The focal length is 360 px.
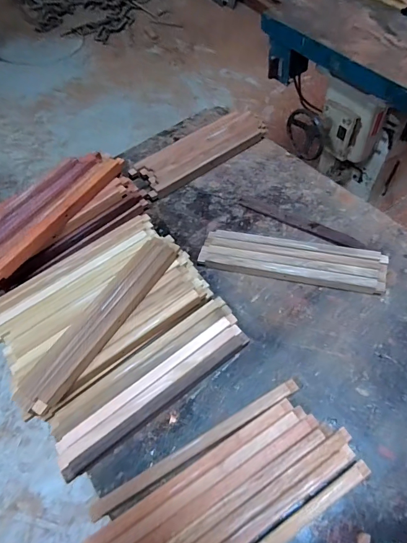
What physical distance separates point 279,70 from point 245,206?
0.74 metres

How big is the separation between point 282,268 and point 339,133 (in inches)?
33.11

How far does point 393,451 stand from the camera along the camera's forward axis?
21.49 inches

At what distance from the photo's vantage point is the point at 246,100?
2.31 m

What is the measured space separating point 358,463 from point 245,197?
22.93 inches

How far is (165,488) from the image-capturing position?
1.712ft

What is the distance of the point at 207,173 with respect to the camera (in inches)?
35.71

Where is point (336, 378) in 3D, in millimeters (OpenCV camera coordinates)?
(227, 183, 613)

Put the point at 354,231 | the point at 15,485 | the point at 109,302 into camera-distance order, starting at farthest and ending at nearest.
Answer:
the point at 15,485 > the point at 354,231 > the point at 109,302

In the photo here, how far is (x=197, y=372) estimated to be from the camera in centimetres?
62.0

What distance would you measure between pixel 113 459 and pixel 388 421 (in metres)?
0.44

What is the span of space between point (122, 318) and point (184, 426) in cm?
20.7

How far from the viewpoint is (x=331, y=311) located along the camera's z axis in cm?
67.7

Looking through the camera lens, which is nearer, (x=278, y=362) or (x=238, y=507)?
(x=238, y=507)

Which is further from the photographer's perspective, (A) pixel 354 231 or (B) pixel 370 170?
(B) pixel 370 170

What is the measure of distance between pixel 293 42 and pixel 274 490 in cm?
130.5

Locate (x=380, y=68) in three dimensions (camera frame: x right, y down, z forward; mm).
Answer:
(473, -544, 956)

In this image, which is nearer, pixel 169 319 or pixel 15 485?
pixel 169 319

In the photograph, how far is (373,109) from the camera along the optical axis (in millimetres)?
1185

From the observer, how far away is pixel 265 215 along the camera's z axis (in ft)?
2.67

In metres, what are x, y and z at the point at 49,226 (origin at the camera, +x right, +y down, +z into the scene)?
(-0.302, -0.088, 0.698)

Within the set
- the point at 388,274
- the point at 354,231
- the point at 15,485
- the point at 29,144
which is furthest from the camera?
the point at 29,144

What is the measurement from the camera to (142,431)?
58.4cm
